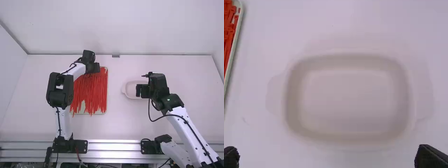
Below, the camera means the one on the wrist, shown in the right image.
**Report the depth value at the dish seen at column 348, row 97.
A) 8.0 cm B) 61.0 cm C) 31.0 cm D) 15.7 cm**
C

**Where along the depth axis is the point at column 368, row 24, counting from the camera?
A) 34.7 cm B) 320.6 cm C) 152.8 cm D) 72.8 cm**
A

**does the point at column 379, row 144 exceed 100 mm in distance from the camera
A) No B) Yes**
B

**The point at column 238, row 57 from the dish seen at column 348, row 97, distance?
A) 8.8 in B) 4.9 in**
A

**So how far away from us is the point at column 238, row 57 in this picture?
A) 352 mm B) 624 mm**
A

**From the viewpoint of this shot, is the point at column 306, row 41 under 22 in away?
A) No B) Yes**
B

